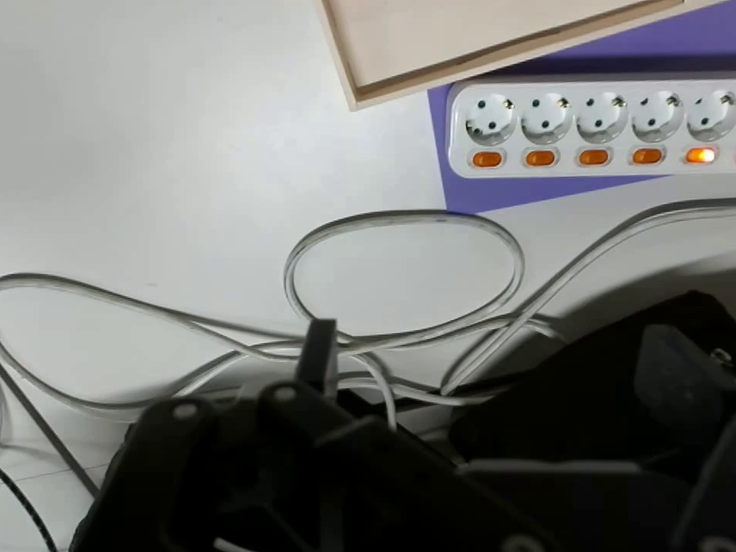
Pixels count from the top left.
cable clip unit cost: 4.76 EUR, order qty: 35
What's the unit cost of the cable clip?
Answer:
4.76 EUR
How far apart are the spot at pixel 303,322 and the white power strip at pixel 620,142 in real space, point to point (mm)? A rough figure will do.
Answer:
327 millimeters
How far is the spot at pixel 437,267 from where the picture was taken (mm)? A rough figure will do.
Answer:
532 millimeters
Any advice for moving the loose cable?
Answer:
Lift gently, don't yank or snag it
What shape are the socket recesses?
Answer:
Round
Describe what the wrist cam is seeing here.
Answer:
A white surface with loose pale cables, a multi-socket strip on a purple sheet, part of a light wooden tray, and dark gripper parts and a black object along the bottom.
